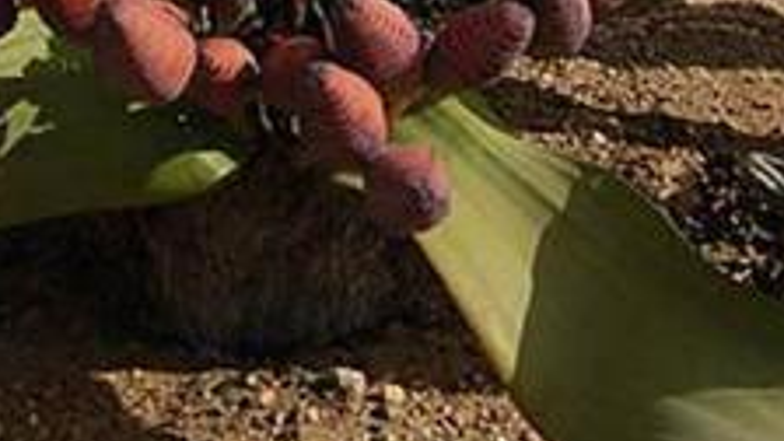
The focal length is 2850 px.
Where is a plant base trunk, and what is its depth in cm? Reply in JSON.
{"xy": [274, 264], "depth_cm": 133.6}
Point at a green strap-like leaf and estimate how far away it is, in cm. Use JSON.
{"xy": [670, 344], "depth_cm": 113.6}
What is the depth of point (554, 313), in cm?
115.4
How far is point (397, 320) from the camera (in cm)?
139.4
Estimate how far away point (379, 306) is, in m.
1.383
